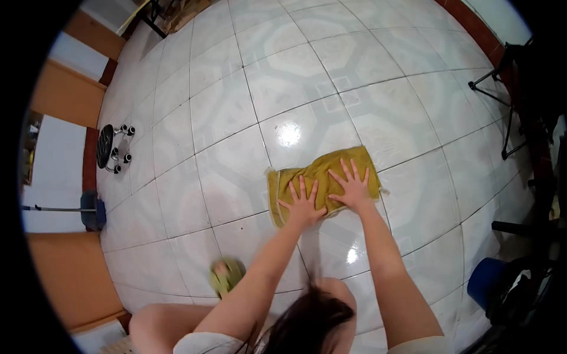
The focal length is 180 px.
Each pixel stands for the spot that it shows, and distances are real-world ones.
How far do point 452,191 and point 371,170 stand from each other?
1.144ft

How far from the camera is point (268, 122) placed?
0.611 meters

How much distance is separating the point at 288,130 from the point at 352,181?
26.4 cm

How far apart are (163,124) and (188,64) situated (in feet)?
1.202

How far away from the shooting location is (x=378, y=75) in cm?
56.5

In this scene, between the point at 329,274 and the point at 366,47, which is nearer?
the point at 329,274

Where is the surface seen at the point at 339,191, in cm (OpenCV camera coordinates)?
(12.7, 4.3, 53.3)

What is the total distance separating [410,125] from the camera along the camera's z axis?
53.3cm

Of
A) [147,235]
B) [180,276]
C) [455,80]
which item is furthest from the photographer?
[147,235]

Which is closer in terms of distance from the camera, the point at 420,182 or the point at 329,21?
the point at 420,182

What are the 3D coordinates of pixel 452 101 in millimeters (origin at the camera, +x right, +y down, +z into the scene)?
(639, -309, 492)

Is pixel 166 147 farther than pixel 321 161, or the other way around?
pixel 166 147

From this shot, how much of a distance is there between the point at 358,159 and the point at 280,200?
27.4cm

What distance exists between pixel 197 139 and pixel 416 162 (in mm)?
833

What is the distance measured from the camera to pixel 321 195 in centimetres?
54.6

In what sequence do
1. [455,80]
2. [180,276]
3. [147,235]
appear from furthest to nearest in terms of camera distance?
[147,235], [180,276], [455,80]

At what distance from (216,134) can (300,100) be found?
343 mm

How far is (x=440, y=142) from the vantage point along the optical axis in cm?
50.0

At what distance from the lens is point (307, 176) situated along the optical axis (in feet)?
1.824

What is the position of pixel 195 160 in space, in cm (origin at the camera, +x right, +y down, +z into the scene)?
(-40.7, -6.8, 65.8)

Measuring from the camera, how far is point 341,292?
279 mm

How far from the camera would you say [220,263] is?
0.523 meters

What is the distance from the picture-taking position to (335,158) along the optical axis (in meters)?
0.549
